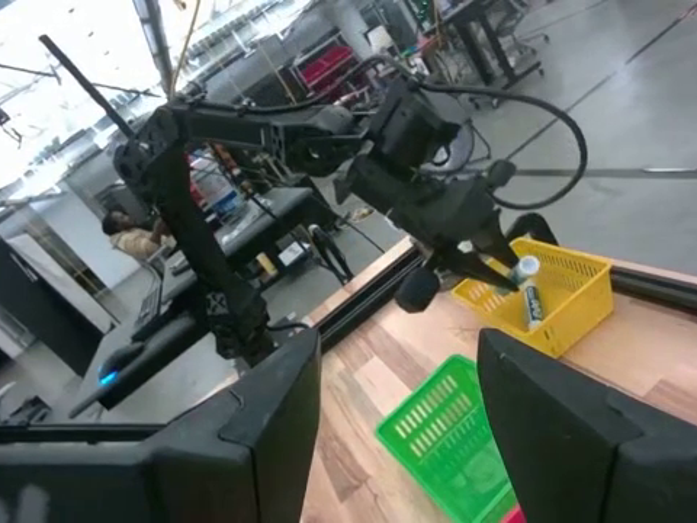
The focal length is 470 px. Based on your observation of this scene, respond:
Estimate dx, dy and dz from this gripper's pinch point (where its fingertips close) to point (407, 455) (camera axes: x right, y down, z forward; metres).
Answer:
(0.043, 0.163, 0.329)

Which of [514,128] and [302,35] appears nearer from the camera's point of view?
[514,128]

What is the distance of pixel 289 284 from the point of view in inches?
141.83

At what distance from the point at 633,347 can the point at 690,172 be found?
2.080 m

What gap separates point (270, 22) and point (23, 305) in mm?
3111

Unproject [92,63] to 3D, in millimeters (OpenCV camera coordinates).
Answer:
(-1990, -1540, 3655)

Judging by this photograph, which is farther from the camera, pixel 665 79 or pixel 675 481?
pixel 665 79

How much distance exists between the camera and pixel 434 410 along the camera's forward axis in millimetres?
457

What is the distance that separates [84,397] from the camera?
1120 millimetres

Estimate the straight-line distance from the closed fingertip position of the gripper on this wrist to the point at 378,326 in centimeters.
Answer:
62.4

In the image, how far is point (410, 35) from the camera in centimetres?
424.1

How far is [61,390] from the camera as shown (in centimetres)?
405.8

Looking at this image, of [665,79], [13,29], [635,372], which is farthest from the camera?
[13,29]

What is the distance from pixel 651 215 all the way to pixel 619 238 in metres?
0.166

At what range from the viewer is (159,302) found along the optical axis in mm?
1282

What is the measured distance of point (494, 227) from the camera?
0.471 meters

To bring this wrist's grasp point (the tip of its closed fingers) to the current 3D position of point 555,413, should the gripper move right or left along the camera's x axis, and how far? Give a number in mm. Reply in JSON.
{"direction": "right", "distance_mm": 19}

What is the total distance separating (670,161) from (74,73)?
2397mm

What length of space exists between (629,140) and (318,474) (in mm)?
2722

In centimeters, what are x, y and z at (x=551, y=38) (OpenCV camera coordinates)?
(227.3, -250.0, 520.9)

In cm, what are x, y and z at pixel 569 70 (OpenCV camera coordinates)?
(189.9, -163.7, 397.8)

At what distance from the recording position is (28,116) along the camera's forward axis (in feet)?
12.778

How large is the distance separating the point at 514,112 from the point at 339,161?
396.3 cm

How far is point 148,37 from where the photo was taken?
3.572m

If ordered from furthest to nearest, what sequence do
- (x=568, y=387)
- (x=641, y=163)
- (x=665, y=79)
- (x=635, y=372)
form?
(x=665, y=79) > (x=641, y=163) > (x=635, y=372) > (x=568, y=387)

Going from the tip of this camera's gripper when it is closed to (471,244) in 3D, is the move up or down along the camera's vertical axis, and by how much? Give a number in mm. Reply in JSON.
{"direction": "up", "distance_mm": 37}

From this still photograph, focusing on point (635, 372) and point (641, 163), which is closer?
point (635, 372)
